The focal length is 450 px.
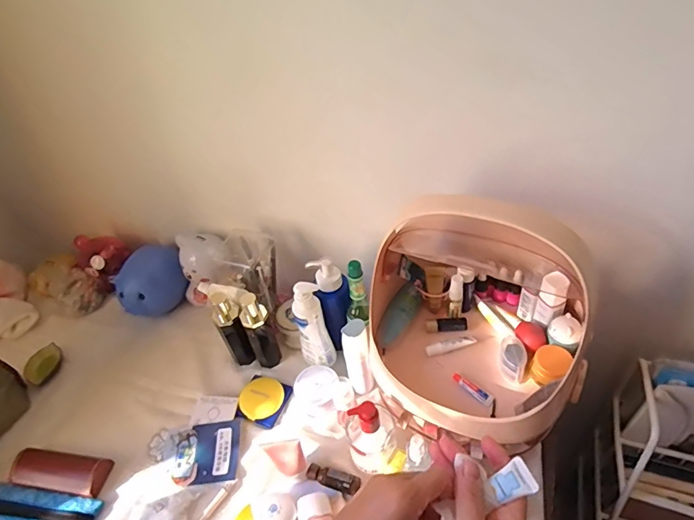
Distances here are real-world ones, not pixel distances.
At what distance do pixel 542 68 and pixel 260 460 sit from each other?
71.0 centimetres

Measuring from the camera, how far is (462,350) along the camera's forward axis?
68.9 centimetres

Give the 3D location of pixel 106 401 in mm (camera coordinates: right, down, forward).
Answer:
(-455, 266, 859)

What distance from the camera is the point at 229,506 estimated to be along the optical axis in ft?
2.248

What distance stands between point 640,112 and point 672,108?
0.035 metres

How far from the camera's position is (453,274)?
69.5 cm

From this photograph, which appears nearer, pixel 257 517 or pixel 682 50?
pixel 682 50

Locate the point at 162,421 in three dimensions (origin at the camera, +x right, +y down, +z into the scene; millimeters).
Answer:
(-326, 284, 801)

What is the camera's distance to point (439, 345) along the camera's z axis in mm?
691

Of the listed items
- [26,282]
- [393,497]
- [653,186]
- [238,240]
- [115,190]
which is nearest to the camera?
[393,497]

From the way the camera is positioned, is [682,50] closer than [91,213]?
Yes

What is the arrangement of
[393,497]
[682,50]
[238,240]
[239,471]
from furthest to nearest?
[238,240] > [239,471] > [682,50] > [393,497]

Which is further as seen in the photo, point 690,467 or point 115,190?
point 115,190

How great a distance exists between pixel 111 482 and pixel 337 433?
369 millimetres

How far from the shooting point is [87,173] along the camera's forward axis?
1.146 meters

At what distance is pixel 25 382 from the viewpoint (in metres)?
0.884

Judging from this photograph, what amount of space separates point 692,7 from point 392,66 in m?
0.403

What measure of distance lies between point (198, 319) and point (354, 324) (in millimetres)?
401

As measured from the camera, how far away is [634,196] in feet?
2.085

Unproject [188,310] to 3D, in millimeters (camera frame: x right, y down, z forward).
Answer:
(-340, 108, 974)

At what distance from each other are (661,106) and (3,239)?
4.761 feet

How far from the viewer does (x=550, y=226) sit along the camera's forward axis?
542 millimetres

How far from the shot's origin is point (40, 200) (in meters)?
1.145
